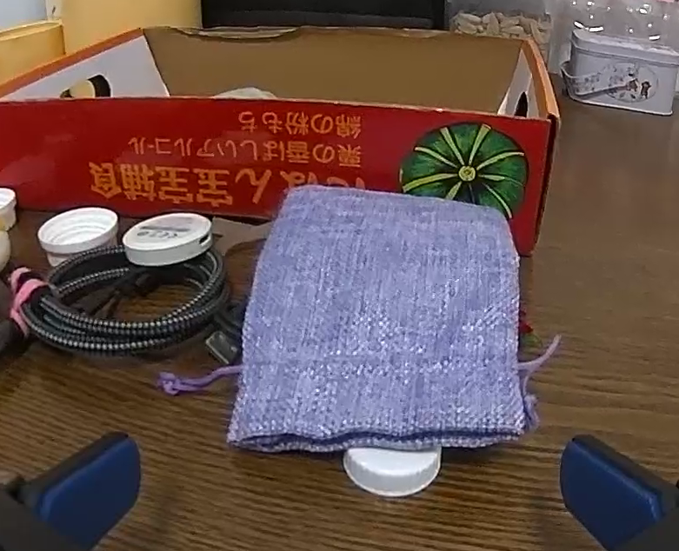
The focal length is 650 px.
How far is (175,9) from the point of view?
55.4 centimetres

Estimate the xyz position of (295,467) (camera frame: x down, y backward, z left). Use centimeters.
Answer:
(5.9, -19.5, 1.4)

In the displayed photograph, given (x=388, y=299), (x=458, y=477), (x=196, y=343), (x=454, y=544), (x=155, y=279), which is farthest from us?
(x=155, y=279)

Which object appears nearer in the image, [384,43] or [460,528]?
[460,528]

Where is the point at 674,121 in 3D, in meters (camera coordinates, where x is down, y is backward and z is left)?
(-0.148, -0.543, -0.316)

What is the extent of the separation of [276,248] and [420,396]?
3.58 inches

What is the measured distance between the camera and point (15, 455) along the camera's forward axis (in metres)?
0.194

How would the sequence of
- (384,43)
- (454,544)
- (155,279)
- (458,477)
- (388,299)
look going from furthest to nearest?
(384,43) → (155,279) → (388,299) → (458,477) → (454,544)

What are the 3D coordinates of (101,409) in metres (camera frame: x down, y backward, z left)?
(0.047, -0.216, 0.085)

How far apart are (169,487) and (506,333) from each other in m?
0.114

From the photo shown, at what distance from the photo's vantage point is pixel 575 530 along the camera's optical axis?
0.557ft

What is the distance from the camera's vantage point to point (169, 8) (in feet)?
1.797

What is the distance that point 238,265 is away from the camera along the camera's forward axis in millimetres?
300

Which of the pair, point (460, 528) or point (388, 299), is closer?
point (460, 528)

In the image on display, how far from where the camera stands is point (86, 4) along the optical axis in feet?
1.735

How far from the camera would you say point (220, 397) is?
0.728 feet

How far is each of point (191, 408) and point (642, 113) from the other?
0.522m

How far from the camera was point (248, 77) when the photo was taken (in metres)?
0.524

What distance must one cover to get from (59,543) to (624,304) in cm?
26.3

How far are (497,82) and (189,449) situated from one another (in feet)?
1.275

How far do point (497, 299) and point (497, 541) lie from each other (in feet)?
0.254

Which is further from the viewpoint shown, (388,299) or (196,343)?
(196,343)

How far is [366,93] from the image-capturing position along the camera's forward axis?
0.509 meters
